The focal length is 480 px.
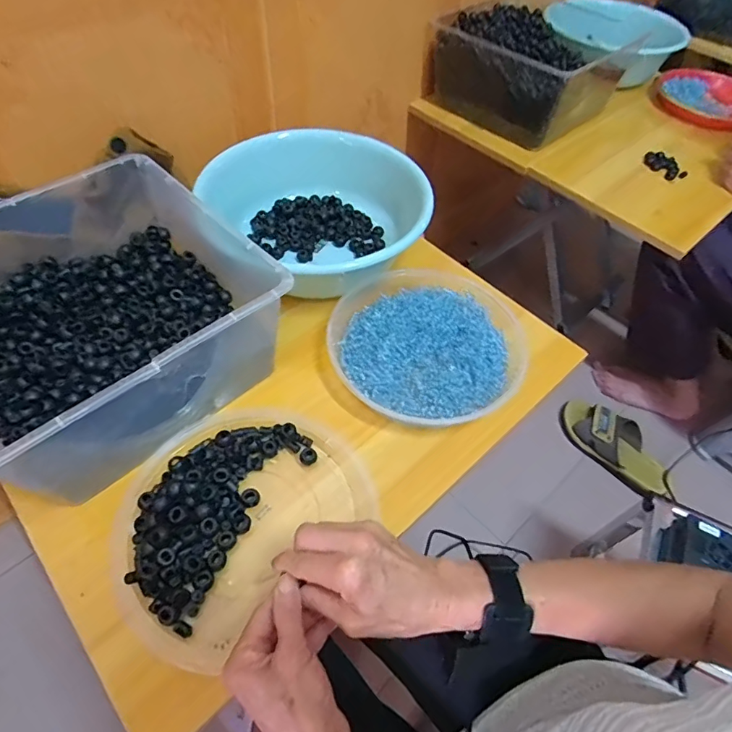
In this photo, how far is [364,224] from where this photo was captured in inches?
27.98

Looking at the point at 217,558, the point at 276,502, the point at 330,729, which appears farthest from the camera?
the point at 276,502

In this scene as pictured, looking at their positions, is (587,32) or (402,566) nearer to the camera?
(402,566)

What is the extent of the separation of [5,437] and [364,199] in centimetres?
52.7

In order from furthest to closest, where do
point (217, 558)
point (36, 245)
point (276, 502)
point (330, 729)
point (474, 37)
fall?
1. point (474, 37)
2. point (36, 245)
3. point (276, 502)
4. point (217, 558)
5. point (330, 729)

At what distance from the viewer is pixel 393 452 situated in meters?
0.526

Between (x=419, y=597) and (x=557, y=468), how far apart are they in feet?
2.628

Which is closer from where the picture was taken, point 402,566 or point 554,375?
point 402,566

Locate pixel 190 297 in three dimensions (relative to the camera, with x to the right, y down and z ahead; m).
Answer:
(-0.199, -0.078, 0.540)

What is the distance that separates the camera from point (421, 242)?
698mm

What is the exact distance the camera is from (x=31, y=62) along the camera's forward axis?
20.50 inches

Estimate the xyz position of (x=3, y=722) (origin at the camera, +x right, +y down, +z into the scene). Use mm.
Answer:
(-573, 565, 753)

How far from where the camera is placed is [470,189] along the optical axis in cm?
127.6

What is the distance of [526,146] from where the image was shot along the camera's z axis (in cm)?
87.8

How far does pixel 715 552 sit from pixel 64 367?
778 millimetres

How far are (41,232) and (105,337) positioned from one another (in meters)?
0.151

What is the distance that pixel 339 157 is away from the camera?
66.1cm

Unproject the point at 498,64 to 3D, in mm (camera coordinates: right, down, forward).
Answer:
(225, -513, 810)

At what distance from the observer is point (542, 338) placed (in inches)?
23.32

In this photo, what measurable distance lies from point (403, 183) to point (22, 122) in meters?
0.461

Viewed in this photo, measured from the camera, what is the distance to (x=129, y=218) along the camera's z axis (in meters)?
0.598

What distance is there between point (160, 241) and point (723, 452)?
116.8 centimetres
